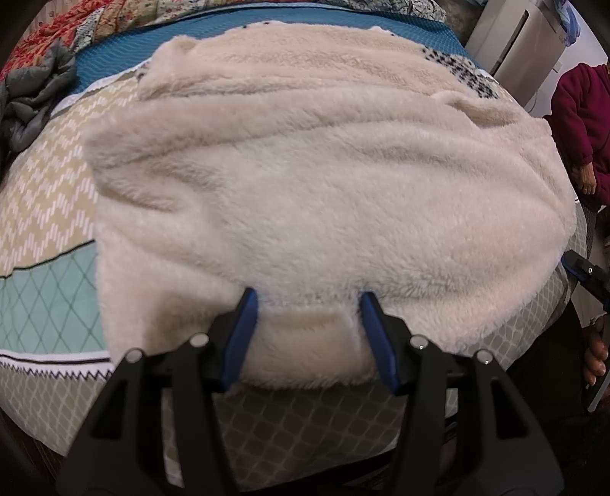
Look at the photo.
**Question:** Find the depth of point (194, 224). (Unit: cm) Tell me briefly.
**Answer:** About 11 cm.

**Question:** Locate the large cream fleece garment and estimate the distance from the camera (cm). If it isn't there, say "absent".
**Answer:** (324, 183), 12 cm

